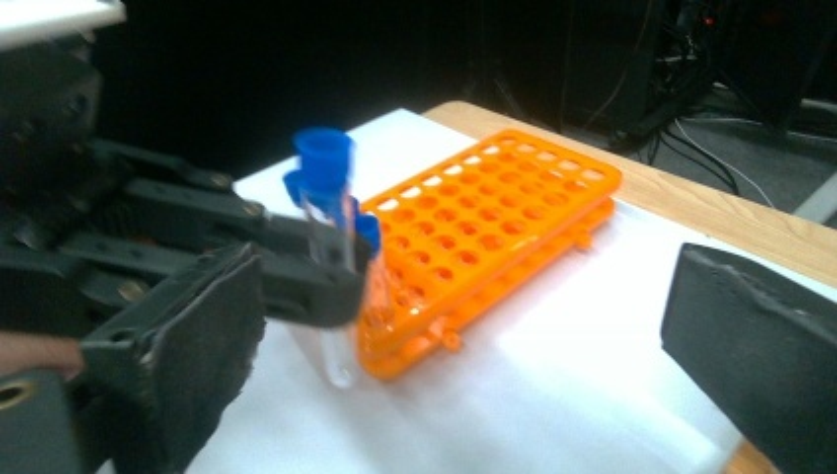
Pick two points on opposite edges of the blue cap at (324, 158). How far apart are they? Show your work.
Real size ≈ 1.5 cm
Opposite edges: (301, 165), (353, 151)
Apparent size = √((353 − 301)² + (165 − 151)²) = 54 px
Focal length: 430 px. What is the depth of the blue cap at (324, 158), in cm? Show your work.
Distance from the camera = focal length × real size / apparent size = 430 × 1.5 / 54 = 11.9 cm
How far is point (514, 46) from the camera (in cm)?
143.3
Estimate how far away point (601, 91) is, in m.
1.426
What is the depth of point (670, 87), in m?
1.610
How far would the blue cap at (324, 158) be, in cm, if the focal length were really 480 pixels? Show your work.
Distance from the camera = focal length × real size / apparent size = 480 × 1.5 / 54 = 13.3 cm
